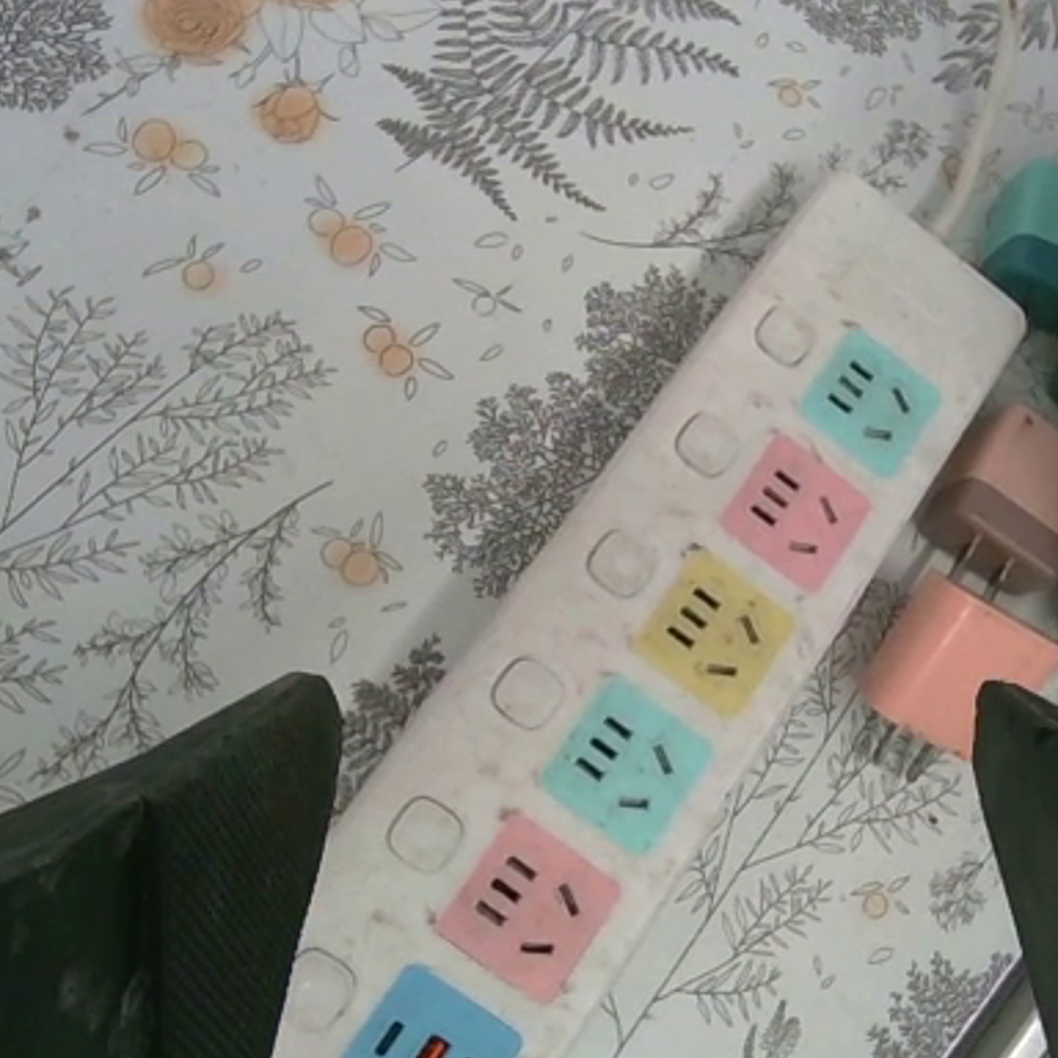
<question>If a detector's box for the pink plug at x=1018, y=491 landed squarely on the power strip at x=502, y=863, is the box displaced to the right or left of where it belongs?
A) right B) left</question>
<answer>B)</answer>
<question>Switching this landscape shot to portrait by rotating it 90 degrees to the left, is the pink plug at x=1018, y=491 above or below the socket at x=626, y=770?
A) below B) above</question>
<answer>B)</answer>
<question>Rotating the picture 90 degrees counterclockwise, which would sit farther left, the pink plug at x=1018, y=491 or the power strip at x=502, y=863?
A) the pink plug B) the power strip</question>
<answer>A)</answer>
<question>In pixel coordinates with the origin at the top-left and y increasing downward, which has the larger y value: the pink plug at x=1018, y=491 or the power strip at x=502, y=863?
A) the power strip B) the pink plug</question>
<answer>A)</answer>
